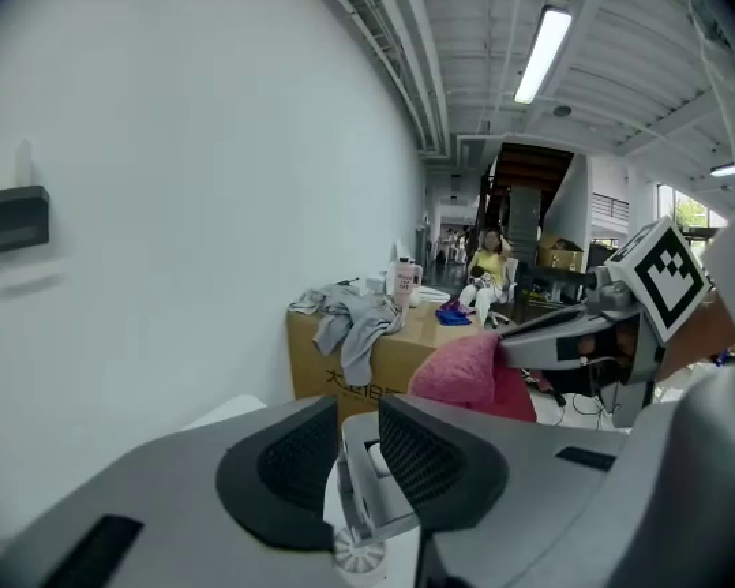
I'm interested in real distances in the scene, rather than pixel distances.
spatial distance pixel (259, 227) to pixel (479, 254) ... 2.34 metres.
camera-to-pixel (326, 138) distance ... 0.83 metres.
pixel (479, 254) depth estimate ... 2.24 metres.
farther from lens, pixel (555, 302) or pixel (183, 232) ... Pixel (555, 302).
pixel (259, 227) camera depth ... 0.62 metres.
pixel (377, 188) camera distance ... 1.45 metres.
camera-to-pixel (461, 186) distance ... 3.66 metres.
